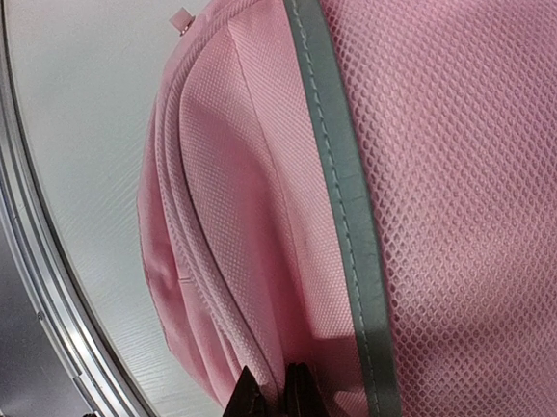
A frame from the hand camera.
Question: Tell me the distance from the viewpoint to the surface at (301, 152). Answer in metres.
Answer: 0.085 metres, roughly.

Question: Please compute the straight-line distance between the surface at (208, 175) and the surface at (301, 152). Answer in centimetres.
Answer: Looks like 2.5 centimetres.

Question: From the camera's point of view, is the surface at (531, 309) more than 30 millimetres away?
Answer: Yes

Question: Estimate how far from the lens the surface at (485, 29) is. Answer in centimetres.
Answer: 6.5 centimetres, roughly.

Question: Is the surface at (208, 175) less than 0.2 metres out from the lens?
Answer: Yes

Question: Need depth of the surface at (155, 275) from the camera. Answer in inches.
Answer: Estimated at 7.1 inches.

